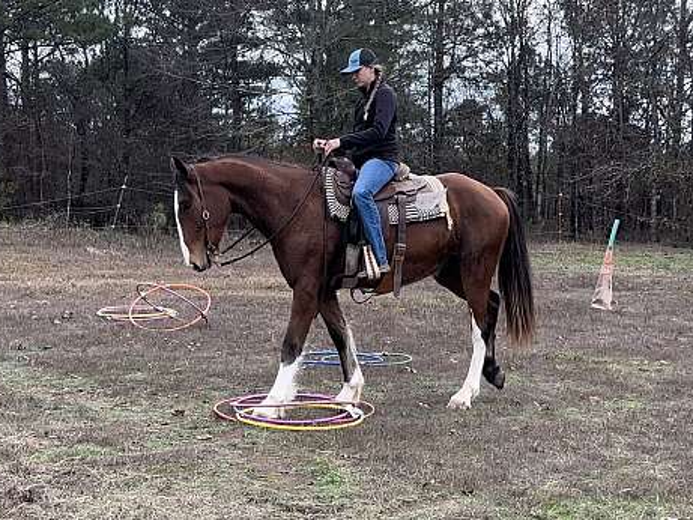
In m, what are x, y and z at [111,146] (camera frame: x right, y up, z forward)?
(-8.11, 3.93, 28.17)

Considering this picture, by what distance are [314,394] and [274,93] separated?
20562 mm

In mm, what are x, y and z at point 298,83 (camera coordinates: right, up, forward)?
(-1519, 5598, 25498)

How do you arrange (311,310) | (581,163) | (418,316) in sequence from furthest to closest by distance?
(581,163), (418,316), (311,310)

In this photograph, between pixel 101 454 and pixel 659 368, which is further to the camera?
pixel 659 368

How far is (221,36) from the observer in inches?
1050

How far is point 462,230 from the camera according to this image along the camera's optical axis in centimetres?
670

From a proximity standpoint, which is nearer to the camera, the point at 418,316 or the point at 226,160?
the point at 226,160

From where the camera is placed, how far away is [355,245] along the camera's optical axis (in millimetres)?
6155

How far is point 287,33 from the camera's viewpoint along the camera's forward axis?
24.9m

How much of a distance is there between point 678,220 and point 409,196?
22866 millimetres

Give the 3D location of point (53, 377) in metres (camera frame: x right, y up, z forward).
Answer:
(-2.56, -1.03, 7.12)

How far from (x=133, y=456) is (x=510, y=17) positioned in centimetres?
2701

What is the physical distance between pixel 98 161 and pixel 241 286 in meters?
15.9

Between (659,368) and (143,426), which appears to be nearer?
(143,426)

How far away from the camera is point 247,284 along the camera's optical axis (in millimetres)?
14397

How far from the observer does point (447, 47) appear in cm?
2879

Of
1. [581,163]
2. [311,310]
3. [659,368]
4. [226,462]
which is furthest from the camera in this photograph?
[581,163]

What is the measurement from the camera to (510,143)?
29557 mm

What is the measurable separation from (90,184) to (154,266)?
1258cm

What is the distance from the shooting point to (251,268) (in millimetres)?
17608

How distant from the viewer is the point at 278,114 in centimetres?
2578

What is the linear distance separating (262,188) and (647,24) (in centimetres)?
2521
